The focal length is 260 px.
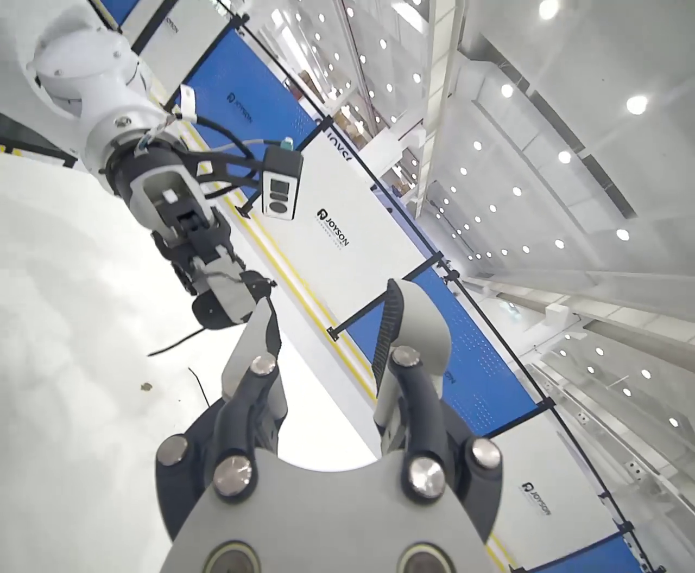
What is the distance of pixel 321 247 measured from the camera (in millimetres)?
1929

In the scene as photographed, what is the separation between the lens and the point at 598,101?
3.156m

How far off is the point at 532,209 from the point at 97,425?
6.532m

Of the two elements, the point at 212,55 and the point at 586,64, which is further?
the point at 586,64

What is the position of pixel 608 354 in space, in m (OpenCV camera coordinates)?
(5.186, 1.457, 4.602)

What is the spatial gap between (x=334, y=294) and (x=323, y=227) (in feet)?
1.636

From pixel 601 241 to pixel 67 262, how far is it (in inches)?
250.77

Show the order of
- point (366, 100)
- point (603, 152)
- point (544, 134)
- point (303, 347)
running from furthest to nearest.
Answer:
point (366, 100)
point (544, 134)
point (603, 152)
point (303, 347)

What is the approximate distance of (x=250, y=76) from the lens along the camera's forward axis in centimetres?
177.5

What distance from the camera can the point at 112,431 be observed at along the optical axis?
0.884ft

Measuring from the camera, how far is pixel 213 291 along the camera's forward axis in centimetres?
18.4

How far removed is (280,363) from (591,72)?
16.680ft

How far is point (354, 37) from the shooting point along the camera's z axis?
506.5cm

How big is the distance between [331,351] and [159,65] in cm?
256.2

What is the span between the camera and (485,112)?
4.656m

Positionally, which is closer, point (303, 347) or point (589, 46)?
point (303, 347)

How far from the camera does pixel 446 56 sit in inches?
157.51

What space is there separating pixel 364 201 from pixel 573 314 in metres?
5.797

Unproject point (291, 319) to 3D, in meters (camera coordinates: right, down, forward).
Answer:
(-0.359, 0.332, 2.082)

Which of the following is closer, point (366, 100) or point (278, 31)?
point (278, 31)

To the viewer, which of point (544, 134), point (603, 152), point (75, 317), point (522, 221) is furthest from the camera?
point (522, 221)

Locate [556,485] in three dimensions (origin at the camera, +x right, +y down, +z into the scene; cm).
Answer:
(186.4, 176.1, 202.1)

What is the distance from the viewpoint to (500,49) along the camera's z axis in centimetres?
373.6
